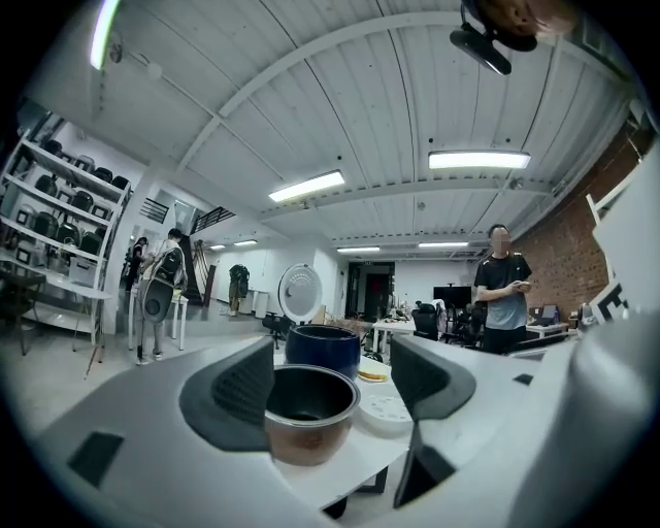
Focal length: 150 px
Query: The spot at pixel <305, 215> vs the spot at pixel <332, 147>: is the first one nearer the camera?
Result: Nope.
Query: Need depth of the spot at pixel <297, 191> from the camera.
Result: About 2.01m.
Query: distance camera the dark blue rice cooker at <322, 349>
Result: About 0.43m.
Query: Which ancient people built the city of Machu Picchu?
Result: The Inca
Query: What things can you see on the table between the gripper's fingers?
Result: An open pot, a cooker, a round white dish and something yellow
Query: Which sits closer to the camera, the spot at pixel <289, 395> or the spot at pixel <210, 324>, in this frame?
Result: The spot at pixel <289, 395>.
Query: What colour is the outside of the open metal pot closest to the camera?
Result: Copper brown
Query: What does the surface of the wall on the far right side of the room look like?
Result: It has a rough pattern of reddish-brown bricks laid in rows.
